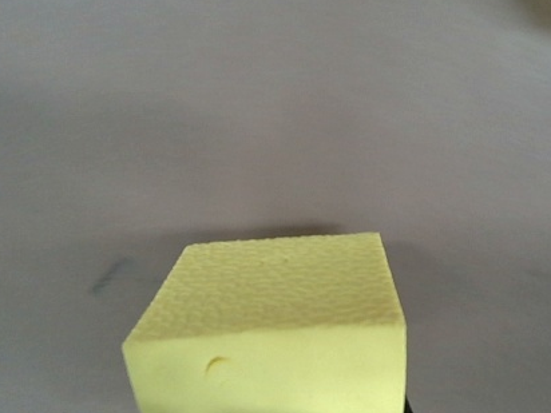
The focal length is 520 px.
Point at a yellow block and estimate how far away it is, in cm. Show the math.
Pixel: (265, 354)
Opposite edges: (133, 388), (405, 384)
Size in the image = sqrt((405 - 133)^2 + (388 - 384)^2) = 272 px
Real size ≈ 5.9 cm
Distance = focal length * real size / size in the image = 520 * 5.9 / 272 = 11.3 cm
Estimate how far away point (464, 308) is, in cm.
19.3
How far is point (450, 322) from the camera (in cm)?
19.4
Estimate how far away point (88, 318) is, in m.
0.191
